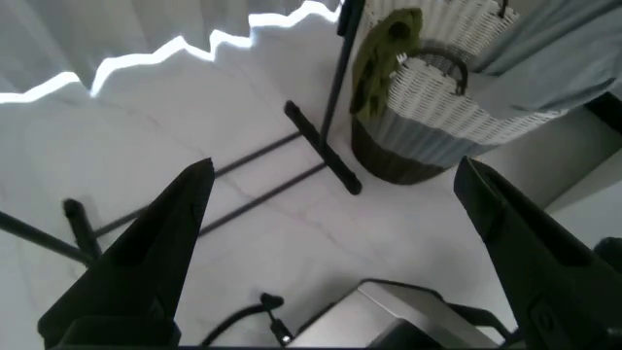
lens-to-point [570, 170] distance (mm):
1177
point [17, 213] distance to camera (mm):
847
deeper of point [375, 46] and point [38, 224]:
point [38, 224]
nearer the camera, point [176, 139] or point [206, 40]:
point [176, 139]
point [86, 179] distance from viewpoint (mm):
917
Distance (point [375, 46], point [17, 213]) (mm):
1019
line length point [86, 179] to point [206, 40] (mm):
644
